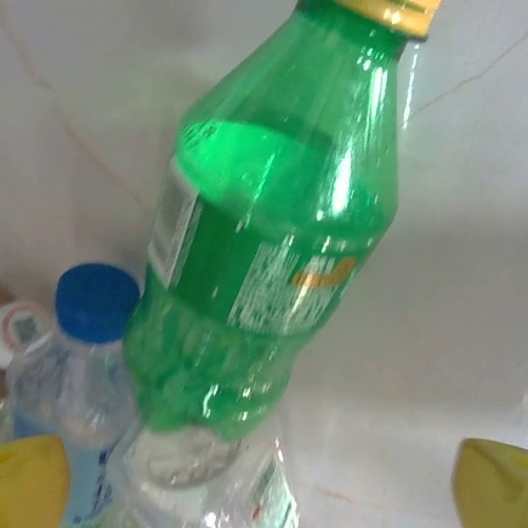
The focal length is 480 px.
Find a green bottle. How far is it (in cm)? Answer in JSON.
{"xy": [278, 203], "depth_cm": 10.3}
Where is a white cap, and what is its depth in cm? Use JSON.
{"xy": [13, 327], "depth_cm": 22.2}
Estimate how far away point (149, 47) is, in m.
0.16
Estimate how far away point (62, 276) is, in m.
0.19
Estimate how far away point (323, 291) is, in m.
0.12
